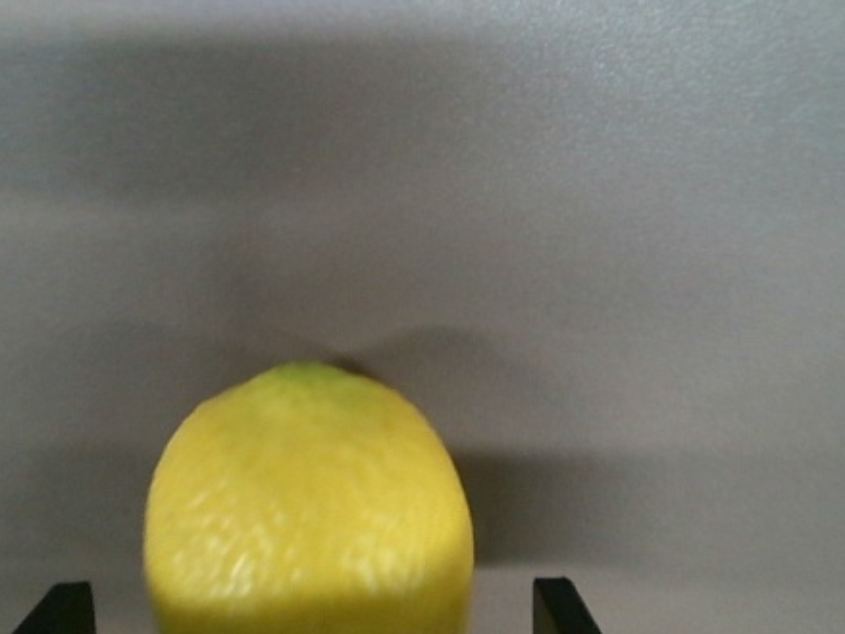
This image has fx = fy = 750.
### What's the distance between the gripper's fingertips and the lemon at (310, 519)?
0.045 metres

